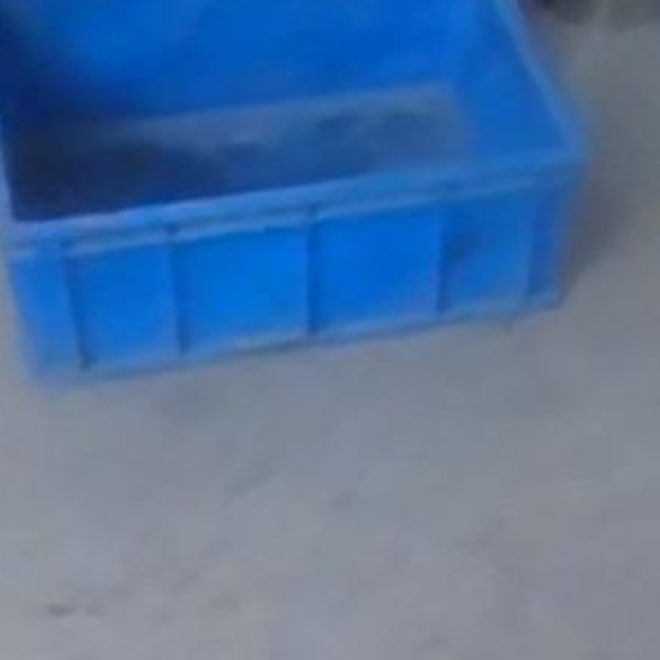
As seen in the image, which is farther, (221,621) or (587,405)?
(587,405)

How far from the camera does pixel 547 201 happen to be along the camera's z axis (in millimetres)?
1153

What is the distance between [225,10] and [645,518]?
53.9 centimetres

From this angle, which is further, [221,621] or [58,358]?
[58,358]

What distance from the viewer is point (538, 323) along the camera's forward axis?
3.938 feet

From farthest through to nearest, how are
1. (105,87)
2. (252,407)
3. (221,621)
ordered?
(105,87), (252,407), (221,621)

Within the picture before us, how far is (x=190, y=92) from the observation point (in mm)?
1353

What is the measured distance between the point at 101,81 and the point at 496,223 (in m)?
0.371

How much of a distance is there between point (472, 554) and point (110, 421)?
262mm

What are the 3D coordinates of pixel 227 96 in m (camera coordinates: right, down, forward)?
(-0.083, -0.190, 1.365)

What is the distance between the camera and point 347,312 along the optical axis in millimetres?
1167

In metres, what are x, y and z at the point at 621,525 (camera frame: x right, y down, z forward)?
(0.198, 0.132, 1.090)

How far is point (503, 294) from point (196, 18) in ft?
1.151

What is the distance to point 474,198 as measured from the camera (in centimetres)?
111.8

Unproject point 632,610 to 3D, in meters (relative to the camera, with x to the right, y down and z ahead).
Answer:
(0.195, 0.180, 1.030)

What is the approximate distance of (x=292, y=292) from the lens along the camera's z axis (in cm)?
113.6

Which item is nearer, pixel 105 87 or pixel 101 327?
pixel 101 327

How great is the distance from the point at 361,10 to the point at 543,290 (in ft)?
0.959

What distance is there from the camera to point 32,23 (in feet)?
4.243

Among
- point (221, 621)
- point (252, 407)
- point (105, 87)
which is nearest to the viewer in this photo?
point (221, 621)

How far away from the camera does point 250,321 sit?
1150mm

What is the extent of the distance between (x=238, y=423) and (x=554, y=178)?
277 mm

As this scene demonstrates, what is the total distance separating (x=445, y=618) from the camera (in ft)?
3.360
